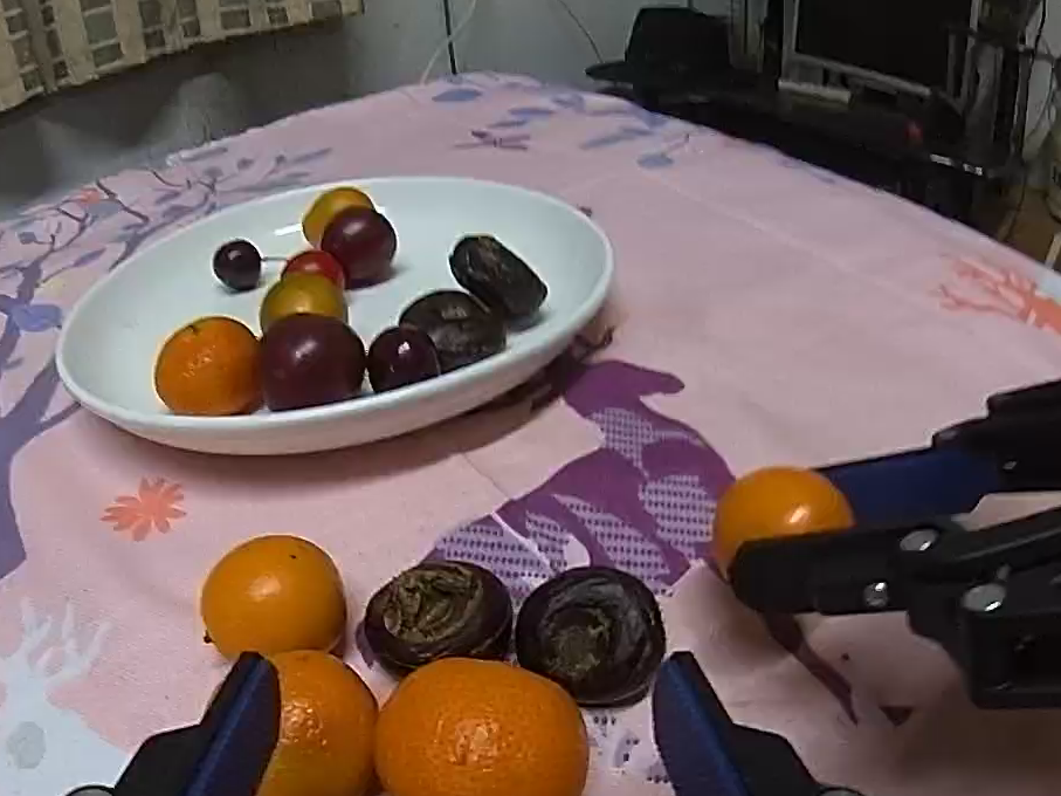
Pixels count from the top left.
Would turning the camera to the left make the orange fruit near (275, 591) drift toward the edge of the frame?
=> no
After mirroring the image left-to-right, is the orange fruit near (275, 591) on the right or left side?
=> right
